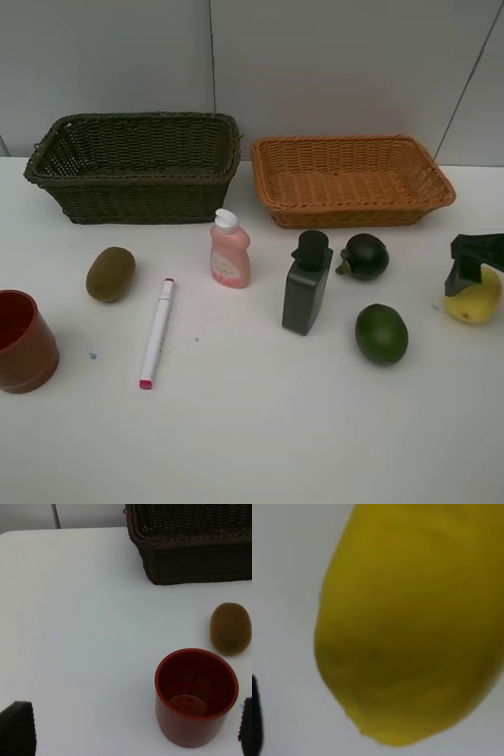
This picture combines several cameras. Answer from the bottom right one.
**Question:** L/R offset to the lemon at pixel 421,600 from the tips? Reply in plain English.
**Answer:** The TCP must translate sideways to align with the lemon at pixel 421,600, by 3 mm to the left.

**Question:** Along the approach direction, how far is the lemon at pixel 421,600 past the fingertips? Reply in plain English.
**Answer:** The fingertips would draw even with the lemon at pixel 421,600 after a forward move of 6 mm.

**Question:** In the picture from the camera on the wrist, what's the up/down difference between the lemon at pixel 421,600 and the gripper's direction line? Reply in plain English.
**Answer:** According to the wrist camera, the lemon at pixel 421,600 sits relative to the claw's center line at 25 mm up.

